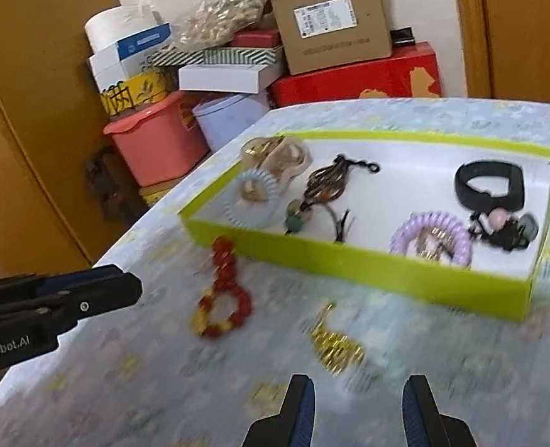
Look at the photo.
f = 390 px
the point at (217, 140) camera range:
94.8 cm.
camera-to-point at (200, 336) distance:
24.8 cm.
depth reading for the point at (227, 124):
90.7 cm.
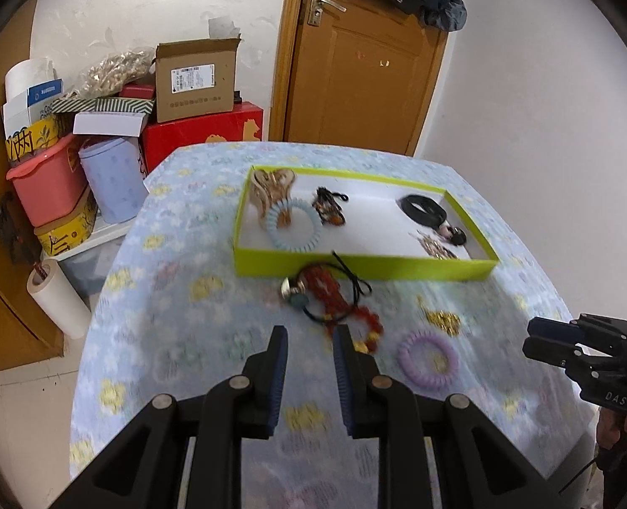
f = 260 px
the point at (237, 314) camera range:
18.6 cm.
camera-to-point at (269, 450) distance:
11.9 cm.
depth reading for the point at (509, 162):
92.9 cm.
